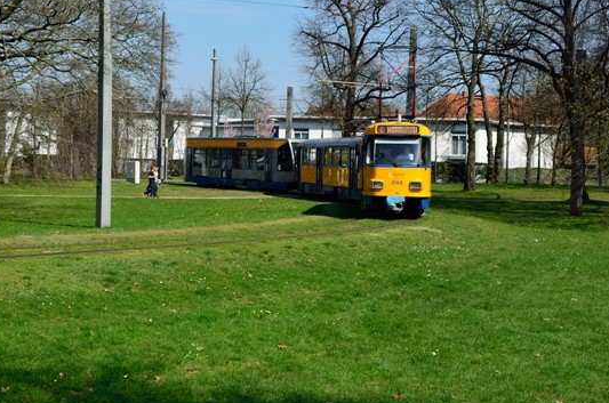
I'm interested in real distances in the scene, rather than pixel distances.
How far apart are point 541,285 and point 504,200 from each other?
102ft

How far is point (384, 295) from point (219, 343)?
5.41 m

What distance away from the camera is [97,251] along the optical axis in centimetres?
1878

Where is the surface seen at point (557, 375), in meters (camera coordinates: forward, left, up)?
(11.27, -2.85, -1.96)

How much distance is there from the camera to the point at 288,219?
100 feet

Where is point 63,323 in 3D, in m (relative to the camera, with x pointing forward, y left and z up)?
(12.83, 3.18, -1.61)

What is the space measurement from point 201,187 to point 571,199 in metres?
26.1

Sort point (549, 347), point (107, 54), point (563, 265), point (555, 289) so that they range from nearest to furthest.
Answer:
point (549, 347), point (555, 289), point (563, 265), point (107, 54)

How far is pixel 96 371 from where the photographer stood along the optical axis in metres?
10.6

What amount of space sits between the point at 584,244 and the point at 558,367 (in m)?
16.2

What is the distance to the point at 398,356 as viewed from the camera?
475 inches

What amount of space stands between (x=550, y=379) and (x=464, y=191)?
4758 centimetres

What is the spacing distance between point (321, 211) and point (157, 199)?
38.5ft

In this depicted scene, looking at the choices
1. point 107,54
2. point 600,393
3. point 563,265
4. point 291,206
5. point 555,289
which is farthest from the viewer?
point 291,206

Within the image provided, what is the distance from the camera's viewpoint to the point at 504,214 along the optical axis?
39.6 metres

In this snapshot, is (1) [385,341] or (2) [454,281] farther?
(2) [454,281]

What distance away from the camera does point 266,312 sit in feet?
48.2

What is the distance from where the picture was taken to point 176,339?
12322 mm

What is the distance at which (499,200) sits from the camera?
48.9 metres

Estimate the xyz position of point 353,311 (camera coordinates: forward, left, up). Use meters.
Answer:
(15.27, -0.76, -1.70)

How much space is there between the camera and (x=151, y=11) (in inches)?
1208

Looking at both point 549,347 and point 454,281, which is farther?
point 454,281

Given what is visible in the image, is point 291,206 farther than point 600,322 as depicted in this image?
Yes
